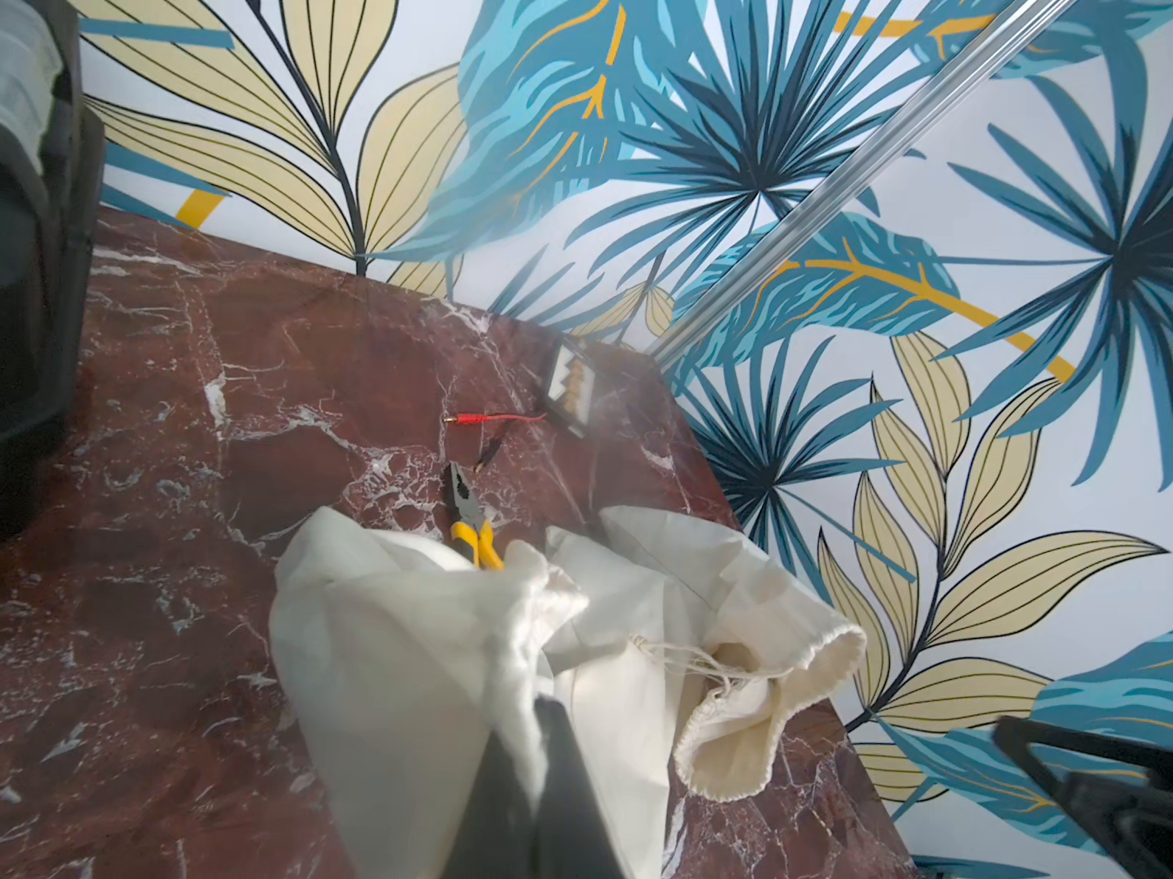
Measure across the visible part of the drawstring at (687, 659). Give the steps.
True size: about 6.7 cm
Endpoints: (631, 634), (731, 679)
Size in pixels = sqrt((731 - 631)^2 + (679 - 634)^2) = 110 px
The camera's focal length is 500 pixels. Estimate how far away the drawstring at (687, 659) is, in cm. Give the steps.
Depth = focal length * true size / size in pixels = 500 * 6.7 / 110 = 30.5 cm
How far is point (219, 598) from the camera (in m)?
0.287
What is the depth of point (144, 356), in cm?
33.3
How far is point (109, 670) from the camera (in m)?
0.244
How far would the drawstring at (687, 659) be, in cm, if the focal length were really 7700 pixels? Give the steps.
Depth = focal length * true size / size in pixels = 7700 * 6.7 / 110 = 469.0 cm
